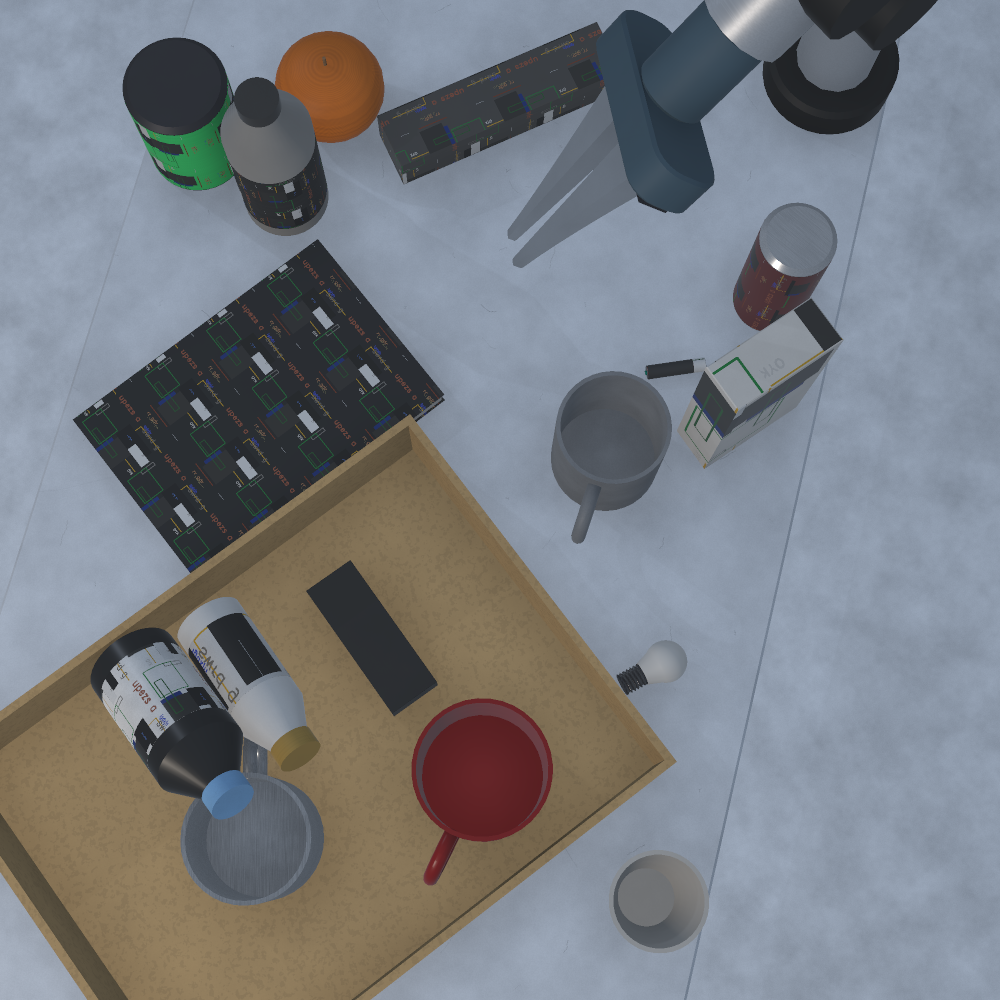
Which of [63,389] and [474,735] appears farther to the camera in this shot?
[63,389]

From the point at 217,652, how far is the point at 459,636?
0.614ft

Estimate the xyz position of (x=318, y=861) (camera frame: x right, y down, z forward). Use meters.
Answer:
(-0.127, 0.252, 1.174)

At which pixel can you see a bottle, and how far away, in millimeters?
[249, 680], 1100 millimeters

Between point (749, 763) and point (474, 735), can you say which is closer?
point (474, 735)

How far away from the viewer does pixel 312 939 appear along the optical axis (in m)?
1.170

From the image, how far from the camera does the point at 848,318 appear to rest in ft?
6.302

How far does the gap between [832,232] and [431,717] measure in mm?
438

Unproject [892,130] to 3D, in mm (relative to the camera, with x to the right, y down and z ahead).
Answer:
(459, -432, 1968)

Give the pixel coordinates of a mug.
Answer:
[254,840]

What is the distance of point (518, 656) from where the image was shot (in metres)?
1.211

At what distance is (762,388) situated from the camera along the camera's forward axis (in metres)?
1.079

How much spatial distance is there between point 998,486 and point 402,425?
0.948m

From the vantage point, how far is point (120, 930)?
3.840 feet

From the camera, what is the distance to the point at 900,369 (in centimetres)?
190.9

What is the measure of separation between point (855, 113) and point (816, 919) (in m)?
0.904

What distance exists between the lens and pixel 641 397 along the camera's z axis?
118.7 centimetres

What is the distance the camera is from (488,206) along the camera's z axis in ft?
4.209
